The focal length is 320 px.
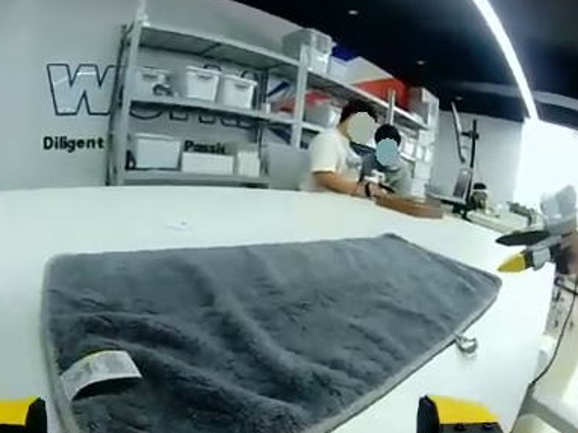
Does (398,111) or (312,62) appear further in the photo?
(398,111)

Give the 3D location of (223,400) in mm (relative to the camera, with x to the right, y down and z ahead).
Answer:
(-34, 103, 157)

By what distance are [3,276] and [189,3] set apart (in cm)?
321.1

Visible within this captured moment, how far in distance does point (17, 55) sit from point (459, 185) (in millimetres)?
3583

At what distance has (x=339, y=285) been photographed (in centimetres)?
39.6

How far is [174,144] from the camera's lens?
7.888 ft

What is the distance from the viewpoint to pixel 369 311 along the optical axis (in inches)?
13.25

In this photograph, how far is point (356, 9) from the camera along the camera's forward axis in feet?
9.818

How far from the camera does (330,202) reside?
134.5 cm

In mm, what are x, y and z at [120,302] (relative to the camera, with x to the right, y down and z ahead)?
(-154, 77, 258)

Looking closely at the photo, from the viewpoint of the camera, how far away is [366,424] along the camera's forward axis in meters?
0.172

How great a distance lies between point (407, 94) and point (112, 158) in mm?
4881

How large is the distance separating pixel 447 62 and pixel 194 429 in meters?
5.238

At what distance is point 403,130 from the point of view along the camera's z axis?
4721 mm

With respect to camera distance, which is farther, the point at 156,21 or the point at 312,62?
the point at 312,62

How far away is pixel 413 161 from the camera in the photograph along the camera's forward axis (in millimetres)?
4680

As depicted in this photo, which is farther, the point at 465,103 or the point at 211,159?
the point at 465,103

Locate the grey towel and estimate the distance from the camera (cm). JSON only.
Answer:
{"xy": [253, 345], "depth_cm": 23.0}
